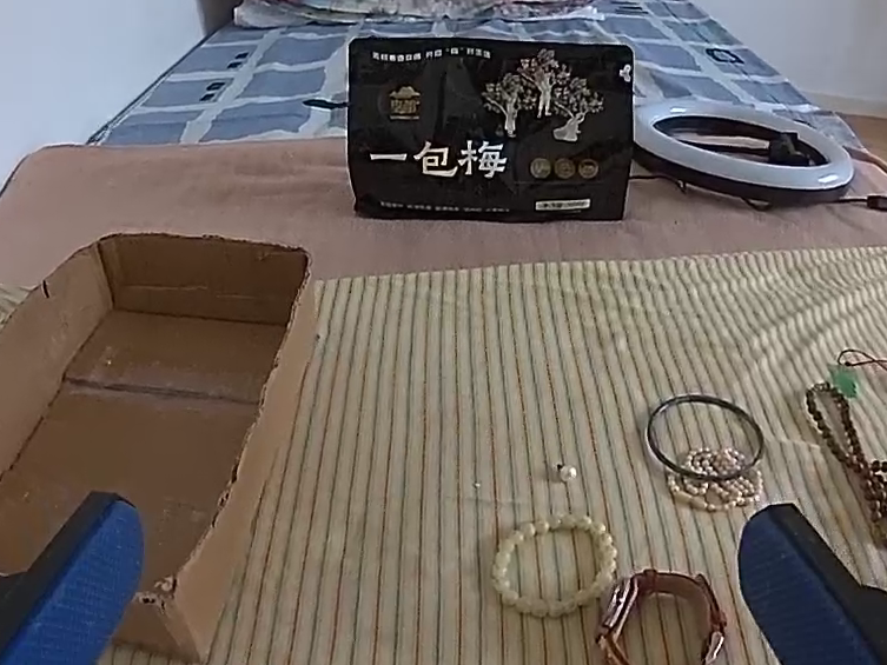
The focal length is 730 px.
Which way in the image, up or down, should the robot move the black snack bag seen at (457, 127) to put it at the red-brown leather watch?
Down.

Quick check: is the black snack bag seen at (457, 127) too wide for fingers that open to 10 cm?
Yes.

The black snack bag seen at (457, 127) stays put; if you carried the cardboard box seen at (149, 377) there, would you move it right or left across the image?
Right.

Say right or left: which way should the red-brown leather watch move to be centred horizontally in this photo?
Left.

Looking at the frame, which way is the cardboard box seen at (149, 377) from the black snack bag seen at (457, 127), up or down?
Down.

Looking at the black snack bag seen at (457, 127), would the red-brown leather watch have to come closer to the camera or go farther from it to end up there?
Farther.

